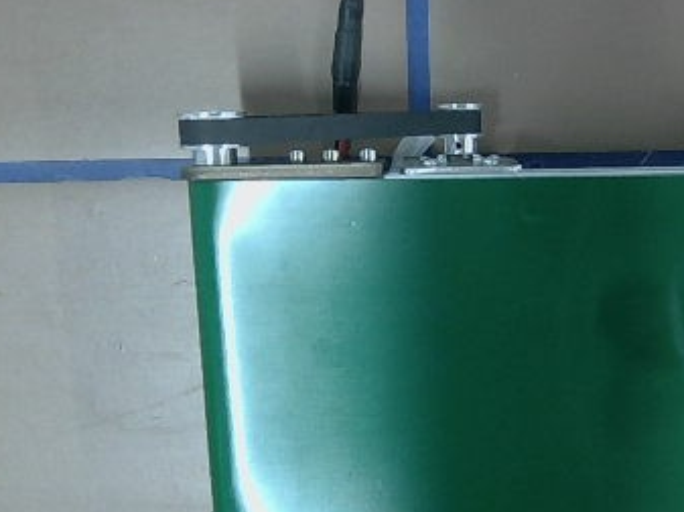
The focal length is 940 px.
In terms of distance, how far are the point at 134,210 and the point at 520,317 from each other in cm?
19.5

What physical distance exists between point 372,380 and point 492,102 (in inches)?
5.65

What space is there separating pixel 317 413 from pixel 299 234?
0.247 ft

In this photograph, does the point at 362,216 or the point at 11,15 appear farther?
the point at 11,15

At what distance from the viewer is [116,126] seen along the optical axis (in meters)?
0.455

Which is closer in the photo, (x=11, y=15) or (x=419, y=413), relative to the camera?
(x=419, y=413)

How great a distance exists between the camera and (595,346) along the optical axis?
14.90 inches

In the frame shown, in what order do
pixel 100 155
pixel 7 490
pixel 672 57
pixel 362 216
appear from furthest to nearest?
pixel 7 490 > pixel 100 155 > pixel 672 57 > pixel 362 216

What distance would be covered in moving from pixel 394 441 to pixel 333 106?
6.15 inches

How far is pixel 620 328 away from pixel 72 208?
0.859 ft

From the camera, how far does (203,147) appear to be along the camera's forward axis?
38.5cm

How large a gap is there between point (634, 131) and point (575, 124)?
0.028 m

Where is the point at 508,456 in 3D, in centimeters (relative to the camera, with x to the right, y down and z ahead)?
(7.0, 8.4, 38.9)

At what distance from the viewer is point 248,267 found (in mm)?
386

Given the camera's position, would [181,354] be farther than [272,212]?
Yes

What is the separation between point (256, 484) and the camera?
0.401m

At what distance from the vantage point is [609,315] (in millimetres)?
376

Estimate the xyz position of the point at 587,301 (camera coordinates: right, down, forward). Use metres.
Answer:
(0.100, 0.019, 0.376)

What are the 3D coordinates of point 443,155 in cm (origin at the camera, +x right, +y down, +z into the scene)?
(4.4, -4.3, 40.5)

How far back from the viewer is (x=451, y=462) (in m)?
0.392

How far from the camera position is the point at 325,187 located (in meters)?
0.378

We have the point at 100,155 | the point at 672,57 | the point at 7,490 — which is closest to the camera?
the point at 672,57

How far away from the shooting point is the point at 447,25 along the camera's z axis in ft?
1.417
